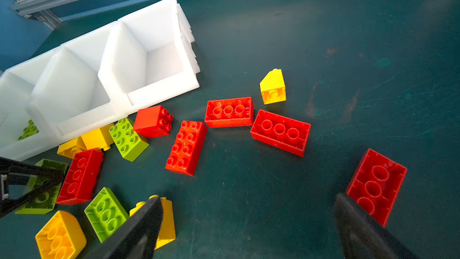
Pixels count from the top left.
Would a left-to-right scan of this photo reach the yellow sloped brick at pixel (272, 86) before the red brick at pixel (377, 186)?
Yes
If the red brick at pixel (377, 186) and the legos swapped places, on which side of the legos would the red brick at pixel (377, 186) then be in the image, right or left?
Left
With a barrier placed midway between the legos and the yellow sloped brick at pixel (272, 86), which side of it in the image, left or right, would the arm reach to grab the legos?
Left
